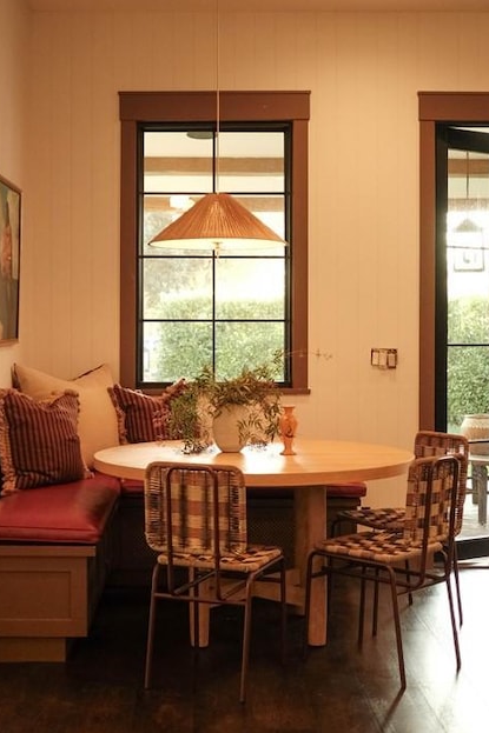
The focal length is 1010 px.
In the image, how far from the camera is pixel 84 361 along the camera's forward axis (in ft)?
18.9

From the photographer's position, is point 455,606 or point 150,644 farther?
point 455,606

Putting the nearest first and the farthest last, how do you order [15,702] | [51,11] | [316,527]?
1. [15,702]
2. [316,527]
3. [51,11]

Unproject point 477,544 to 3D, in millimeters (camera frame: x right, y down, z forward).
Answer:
(1337, 1020, 5870)

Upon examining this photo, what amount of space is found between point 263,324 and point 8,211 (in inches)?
66.5

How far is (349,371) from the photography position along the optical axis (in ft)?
19.2

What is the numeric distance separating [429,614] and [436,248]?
7.05 feet

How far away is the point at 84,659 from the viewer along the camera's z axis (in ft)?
13.3

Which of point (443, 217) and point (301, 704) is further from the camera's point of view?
point (443, 217)

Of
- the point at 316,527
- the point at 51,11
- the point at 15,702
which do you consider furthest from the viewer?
the point at 51,11

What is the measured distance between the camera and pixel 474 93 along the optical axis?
5829 mm

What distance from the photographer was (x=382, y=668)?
402 centimetres

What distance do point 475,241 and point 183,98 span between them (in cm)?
189

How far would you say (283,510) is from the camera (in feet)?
16.7

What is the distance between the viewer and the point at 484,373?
5.97 m

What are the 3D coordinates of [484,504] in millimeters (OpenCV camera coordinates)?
(1399, 802, 5957)

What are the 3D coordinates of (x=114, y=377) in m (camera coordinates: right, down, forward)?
(-0.74, 0.06, 5.74)

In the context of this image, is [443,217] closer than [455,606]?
No

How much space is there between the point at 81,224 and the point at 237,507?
2.70m

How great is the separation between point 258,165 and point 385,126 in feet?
2.51

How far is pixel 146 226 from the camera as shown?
19.2ft

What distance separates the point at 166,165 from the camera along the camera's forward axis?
5861 mm

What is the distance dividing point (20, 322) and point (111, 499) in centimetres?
134
